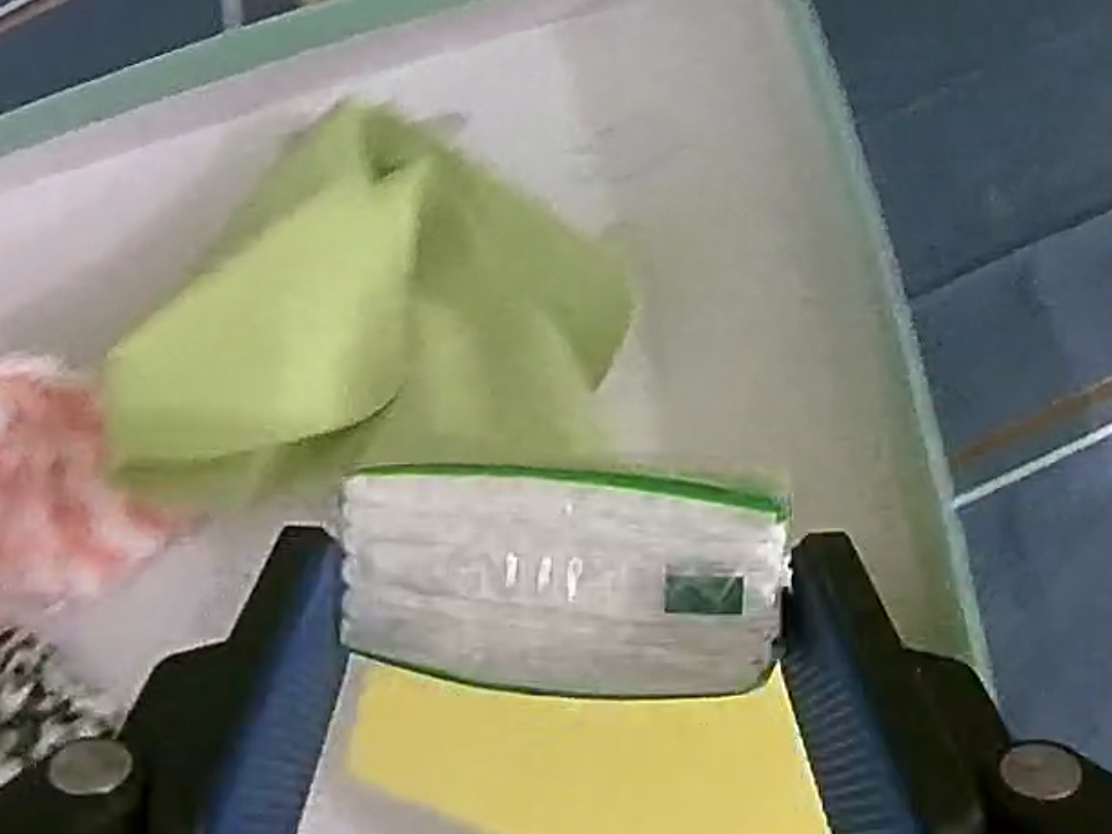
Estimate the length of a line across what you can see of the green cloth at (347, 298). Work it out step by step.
True size ≈ 10.1 cm
Endpoints: (137, 327), (618, 261)
Size in the image = √((618 − 137)² + (327 − 261)²) = 486 px
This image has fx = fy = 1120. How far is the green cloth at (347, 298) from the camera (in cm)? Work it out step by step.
Depth = focal length × true size / size in the image = 1120 × 10.1 / 486 = 23.3 cm
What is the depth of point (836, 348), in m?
0.22
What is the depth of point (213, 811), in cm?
7.0
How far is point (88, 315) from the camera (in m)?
0.27
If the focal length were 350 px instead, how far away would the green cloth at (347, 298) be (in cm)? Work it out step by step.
Depth = focal length × true size / size in the image = 350 × 10.1 / 486 = 7.3 cm
